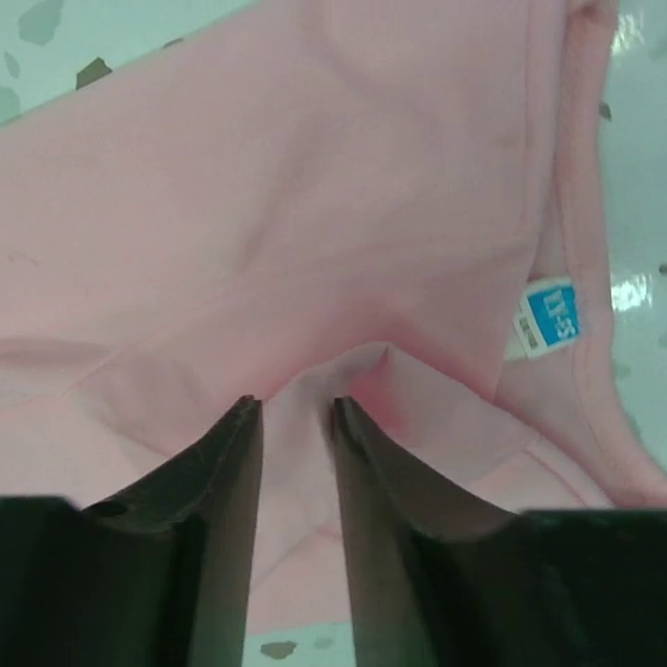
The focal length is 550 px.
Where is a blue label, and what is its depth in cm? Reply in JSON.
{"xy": [555, 309], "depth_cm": 18.2}
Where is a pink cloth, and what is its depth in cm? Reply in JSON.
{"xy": [305, 207], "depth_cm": 18.8}
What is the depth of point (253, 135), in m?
0.183
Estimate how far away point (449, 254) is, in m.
0.183
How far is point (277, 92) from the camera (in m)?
0.176
